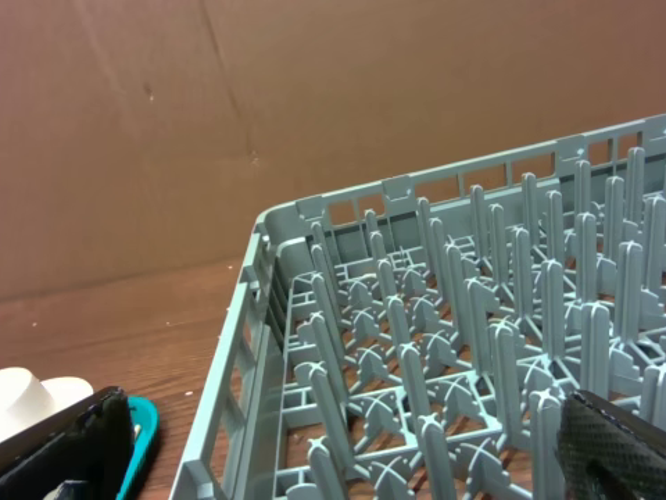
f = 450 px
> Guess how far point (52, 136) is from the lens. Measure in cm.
59.0 cm
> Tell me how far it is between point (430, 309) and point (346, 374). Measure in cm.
9.3 cm
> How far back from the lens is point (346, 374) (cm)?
37.7 cm
